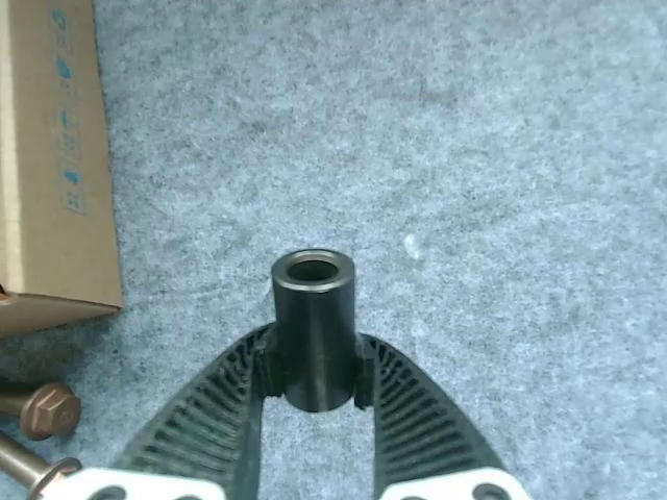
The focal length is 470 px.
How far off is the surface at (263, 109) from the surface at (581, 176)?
12.5 centimetres
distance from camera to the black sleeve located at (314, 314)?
10.2 centimetres
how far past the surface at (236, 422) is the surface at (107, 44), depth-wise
12.0 centimetres
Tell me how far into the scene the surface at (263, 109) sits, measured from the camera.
19.2 centimetres
